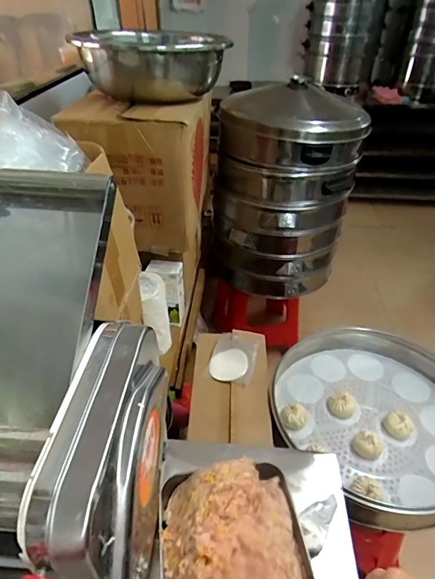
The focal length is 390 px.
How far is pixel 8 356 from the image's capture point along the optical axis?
0.931 meters

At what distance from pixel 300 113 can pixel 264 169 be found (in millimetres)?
224

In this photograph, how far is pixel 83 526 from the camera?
0.285 metres

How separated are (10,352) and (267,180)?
93.8cm

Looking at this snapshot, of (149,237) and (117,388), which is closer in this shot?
(117,388)

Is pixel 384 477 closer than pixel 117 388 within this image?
No

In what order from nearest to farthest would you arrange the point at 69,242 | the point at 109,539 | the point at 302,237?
the point at 109,539 < the point at 69,242 < the point at 302,237

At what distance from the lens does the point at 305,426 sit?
987 mm

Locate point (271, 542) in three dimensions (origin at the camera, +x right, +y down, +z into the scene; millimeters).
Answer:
(72, 339, 524)

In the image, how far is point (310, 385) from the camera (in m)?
1.110

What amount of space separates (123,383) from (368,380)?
927 millimetres

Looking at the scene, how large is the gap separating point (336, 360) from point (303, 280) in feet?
1.404

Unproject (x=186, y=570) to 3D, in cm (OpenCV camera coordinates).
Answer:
(-3.9, 35.1, 48.9)

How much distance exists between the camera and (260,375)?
100.4 centimetres

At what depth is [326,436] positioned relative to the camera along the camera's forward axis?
98.2cm

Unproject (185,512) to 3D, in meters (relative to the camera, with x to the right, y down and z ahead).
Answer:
(-0.044, 0.315, 0.552)

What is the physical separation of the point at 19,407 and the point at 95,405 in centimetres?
66.5

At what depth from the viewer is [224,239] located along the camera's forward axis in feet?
4.915

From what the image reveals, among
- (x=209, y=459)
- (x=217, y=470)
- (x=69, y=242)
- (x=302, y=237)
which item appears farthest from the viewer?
(x=302, y=237)

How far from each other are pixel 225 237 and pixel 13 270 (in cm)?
77.1

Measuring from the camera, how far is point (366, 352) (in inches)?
47.28

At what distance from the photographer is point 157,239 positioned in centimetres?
101.6

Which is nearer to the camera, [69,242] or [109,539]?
[109,539]
